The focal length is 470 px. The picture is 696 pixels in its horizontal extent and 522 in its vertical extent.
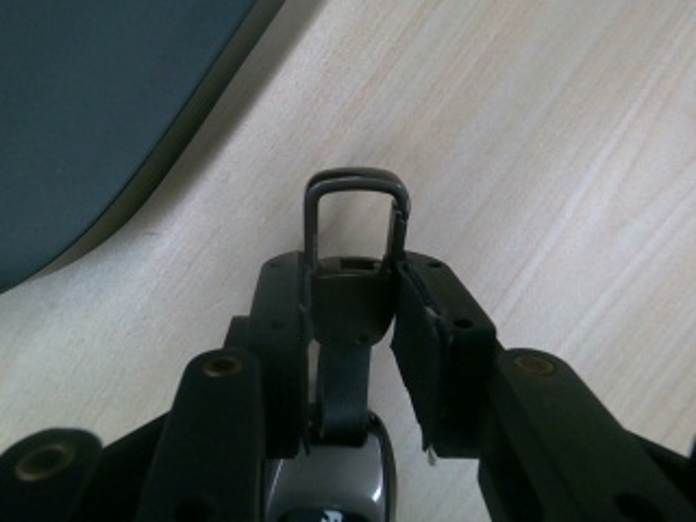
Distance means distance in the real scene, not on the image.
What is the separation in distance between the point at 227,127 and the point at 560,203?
3.74 inches

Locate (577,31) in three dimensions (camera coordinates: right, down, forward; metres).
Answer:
(0.062, -0.062, 0.133)

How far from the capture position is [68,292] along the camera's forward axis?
0.12m

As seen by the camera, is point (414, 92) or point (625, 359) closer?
point (414, 92)

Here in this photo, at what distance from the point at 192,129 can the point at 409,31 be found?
62 millimetres

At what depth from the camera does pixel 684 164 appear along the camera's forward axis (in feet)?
0.47

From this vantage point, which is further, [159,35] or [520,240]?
[520,240]

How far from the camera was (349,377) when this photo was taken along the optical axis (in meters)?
0.10

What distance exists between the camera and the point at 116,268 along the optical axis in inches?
4.73

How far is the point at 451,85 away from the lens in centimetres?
12.9

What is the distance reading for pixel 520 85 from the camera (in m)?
0.13

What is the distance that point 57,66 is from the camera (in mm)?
110

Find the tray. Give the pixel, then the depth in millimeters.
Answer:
[7,140], 111 millimeters

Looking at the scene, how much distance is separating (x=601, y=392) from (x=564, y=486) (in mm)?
112

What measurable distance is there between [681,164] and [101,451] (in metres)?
0.16

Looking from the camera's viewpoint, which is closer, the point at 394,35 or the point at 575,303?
the point at 394,35

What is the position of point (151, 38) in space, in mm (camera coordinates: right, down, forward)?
(-49, -56, 113)

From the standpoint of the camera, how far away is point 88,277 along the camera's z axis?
119 mm

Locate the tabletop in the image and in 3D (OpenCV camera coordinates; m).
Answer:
[586,164], at (0.067, -0.027, 0.139)
